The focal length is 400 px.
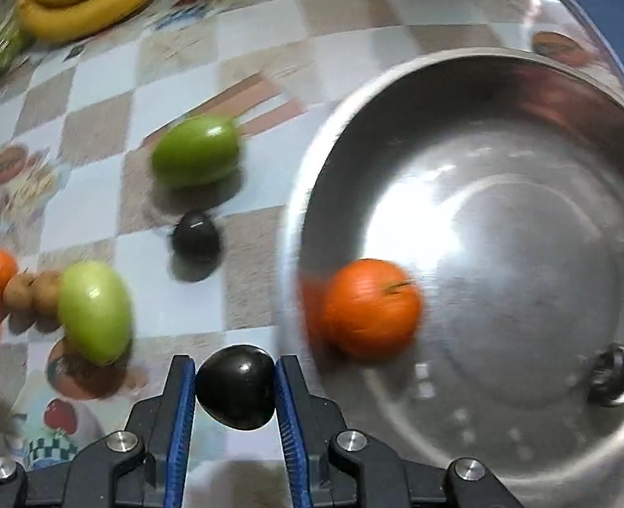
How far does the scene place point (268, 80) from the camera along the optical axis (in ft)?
0.762

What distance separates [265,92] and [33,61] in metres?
0.300

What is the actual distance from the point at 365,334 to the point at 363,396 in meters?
0.031

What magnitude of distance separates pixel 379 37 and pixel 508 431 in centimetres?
23.7

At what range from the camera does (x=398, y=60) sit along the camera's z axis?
0.223 meters

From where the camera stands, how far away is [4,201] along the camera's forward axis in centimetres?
23.9

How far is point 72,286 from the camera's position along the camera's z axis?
0.162m

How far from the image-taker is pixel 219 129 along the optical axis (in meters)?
0.186

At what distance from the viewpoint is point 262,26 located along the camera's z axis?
25.3cm

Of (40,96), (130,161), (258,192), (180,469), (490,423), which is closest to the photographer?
(180,469)

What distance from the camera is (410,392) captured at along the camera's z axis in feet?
0.526

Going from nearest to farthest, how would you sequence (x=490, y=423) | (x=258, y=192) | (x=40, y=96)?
1. (x=490, y=423)
2. (x=258, y=192)
3. (x=40, y=96)

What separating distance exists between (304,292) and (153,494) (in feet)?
0.328

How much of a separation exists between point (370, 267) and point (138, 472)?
108 mm

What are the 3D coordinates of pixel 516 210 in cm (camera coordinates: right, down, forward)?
(10.6, -2.2, 18.2)

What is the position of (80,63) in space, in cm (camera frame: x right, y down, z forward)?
(-19.7, -17.5, 27.9)

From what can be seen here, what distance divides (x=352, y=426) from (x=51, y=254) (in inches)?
8.18

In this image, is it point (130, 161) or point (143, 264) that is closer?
point (143, 264)

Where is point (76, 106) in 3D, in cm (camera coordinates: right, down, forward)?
(-18.2, -12.2, 25.9)

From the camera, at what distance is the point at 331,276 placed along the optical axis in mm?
169

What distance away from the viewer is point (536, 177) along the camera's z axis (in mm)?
186

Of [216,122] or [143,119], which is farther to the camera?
[143,119]

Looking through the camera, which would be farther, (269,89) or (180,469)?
(269,89)
